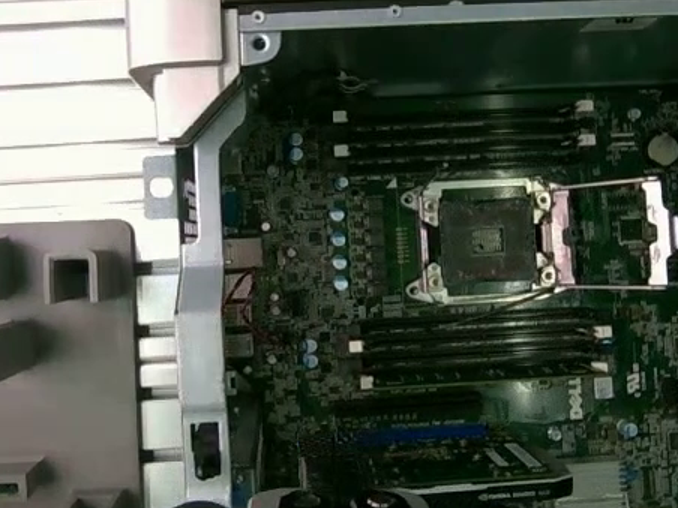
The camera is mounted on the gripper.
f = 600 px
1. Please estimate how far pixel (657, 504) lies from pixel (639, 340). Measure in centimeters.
10.1
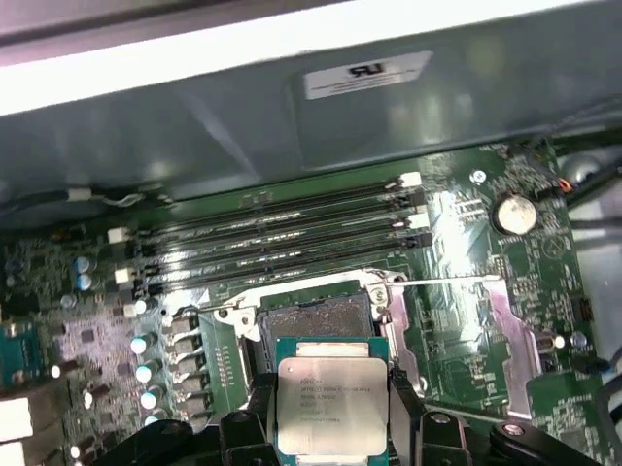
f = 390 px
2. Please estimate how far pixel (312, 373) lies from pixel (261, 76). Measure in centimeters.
11.1
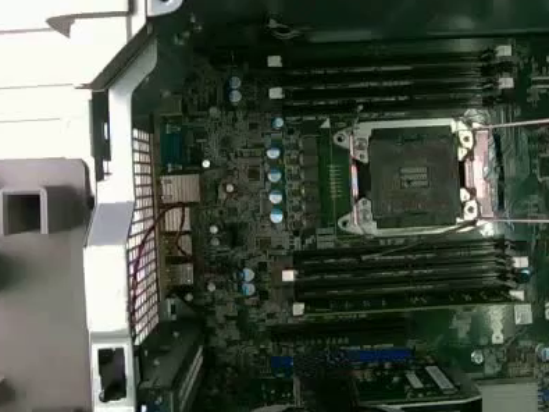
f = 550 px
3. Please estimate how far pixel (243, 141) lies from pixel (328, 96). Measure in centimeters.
6.3
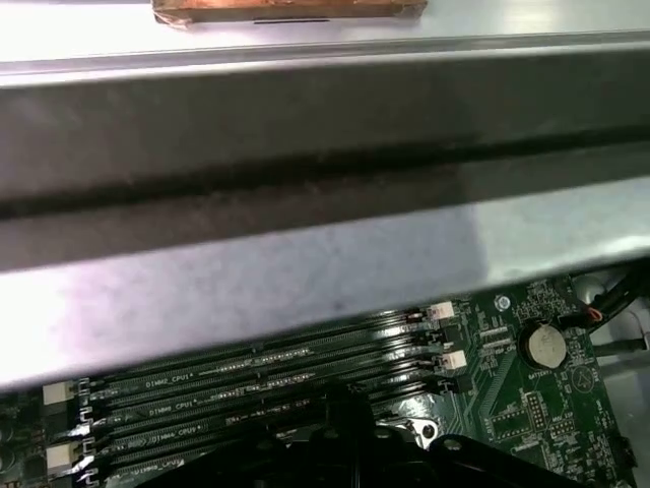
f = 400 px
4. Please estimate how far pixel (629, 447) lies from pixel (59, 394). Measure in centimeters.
24.3
